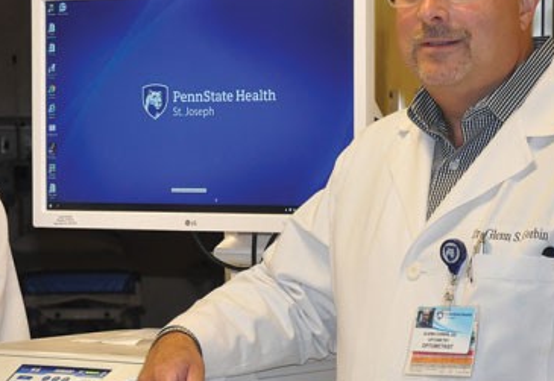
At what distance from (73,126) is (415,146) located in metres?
0.89

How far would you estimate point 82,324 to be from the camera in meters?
6.32

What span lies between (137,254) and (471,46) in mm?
4550

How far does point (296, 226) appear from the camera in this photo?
215 cm

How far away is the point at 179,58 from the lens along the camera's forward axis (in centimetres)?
259

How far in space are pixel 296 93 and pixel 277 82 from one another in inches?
1.7

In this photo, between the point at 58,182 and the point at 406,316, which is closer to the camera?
the point at 406,316

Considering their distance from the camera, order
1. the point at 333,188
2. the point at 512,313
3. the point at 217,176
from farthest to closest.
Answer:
1. the point at 217,176
2. the point at 333,188
3. the point at 512,313

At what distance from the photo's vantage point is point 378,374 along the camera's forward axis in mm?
1834

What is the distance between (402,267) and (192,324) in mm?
322

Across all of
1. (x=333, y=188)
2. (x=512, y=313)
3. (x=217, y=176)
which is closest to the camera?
(x=512, y=313)

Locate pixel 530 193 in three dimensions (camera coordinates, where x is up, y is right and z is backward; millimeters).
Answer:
(-4, 305, -1804)

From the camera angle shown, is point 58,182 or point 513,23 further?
point 58,182

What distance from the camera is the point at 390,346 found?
6.03 feet

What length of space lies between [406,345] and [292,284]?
1.14 ft

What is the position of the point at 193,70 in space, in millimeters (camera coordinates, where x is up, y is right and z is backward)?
(210, -146, -2586)

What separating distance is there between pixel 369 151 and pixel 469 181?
0.83 feet

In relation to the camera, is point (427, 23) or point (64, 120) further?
point (64, 120)

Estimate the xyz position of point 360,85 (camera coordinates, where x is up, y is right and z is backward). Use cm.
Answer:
(17, 14, -244)

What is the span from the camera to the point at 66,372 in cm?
206

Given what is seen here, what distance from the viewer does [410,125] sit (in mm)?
2028

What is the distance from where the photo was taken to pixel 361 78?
8.01 ft

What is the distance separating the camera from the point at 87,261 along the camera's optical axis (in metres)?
6.30
